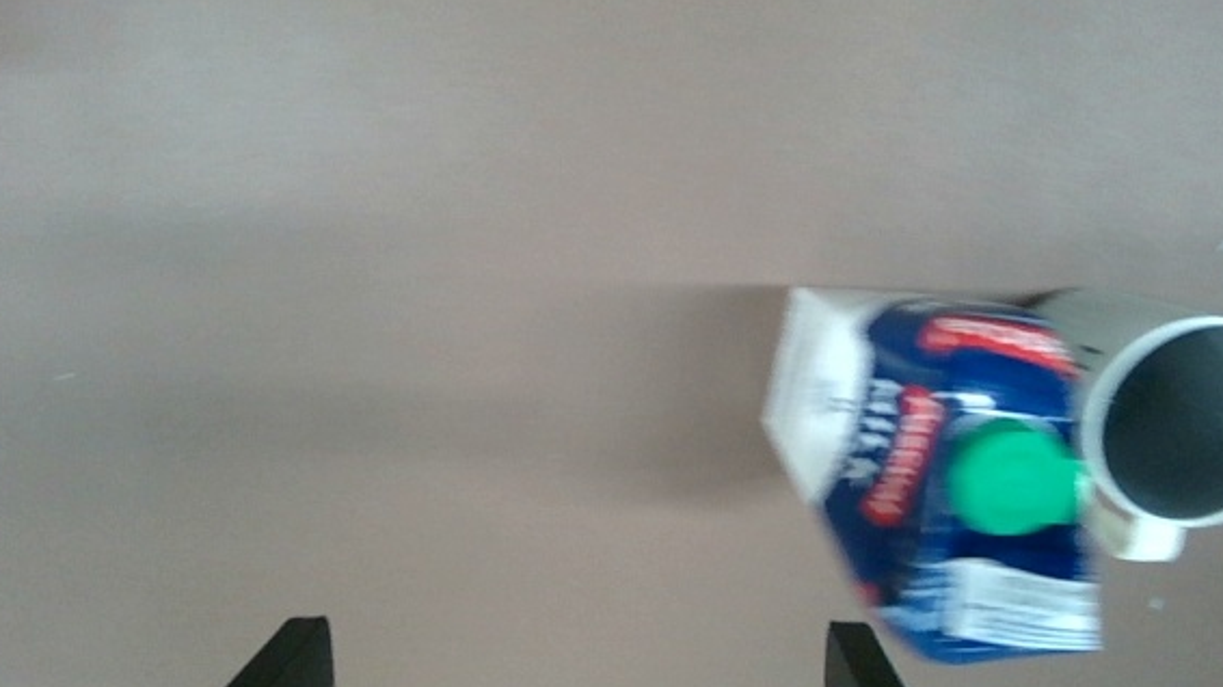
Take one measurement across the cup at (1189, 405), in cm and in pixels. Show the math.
Actual size ≈ 8.9 cm
Edges: (1164, 304), (1219, 524)
Apparent size = √((1219 − 1164)² + (524 − 304)²) = 227 px
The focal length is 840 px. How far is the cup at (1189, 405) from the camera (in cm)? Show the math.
Depth = focal length × actual size ÷ apparent size = 840 × 8.9 ÷ 227 = 32.9 cm
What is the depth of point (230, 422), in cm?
43.7
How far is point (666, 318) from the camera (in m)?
0.412
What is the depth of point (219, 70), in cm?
39.9
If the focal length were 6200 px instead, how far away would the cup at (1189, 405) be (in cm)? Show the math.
Depth = focal length × actual size ÷ apparent size = 6200 × 8.9 ÷ 227 = 243.1 cm
